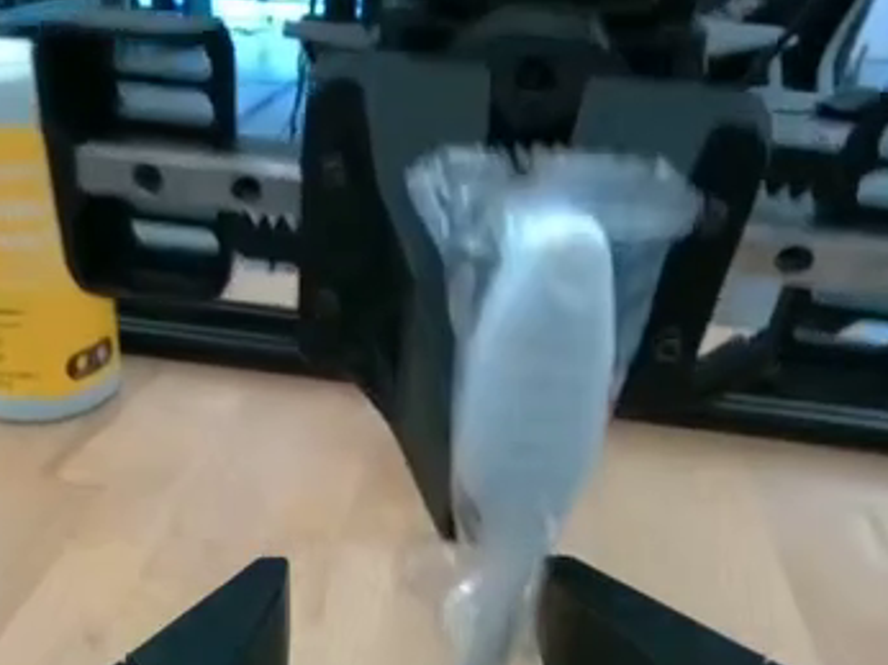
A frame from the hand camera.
| side offset the toothbrush at x=514, y=409 | Right by 10 mm |
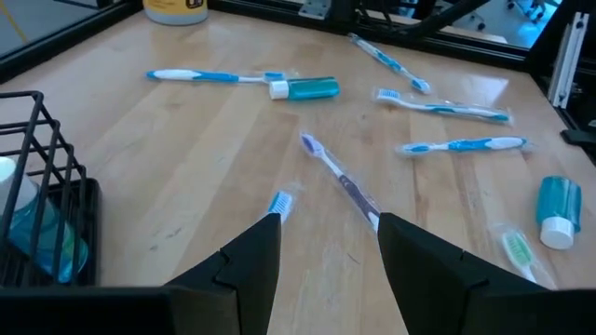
| side offset the loose toothbrush at x=340, y=177 | Right by 30 mm |
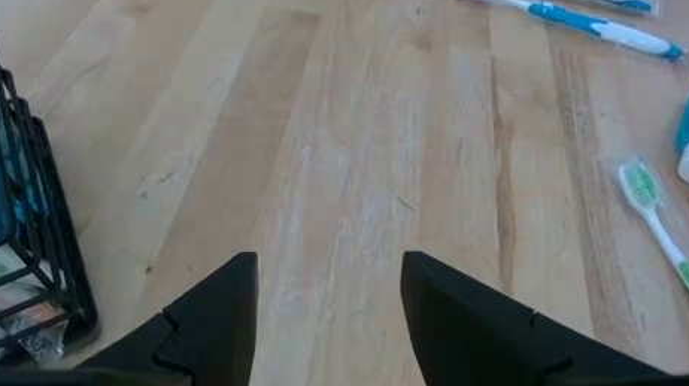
| side offset the green toothbrush at x=680, y=260 | Right by 215 mm |
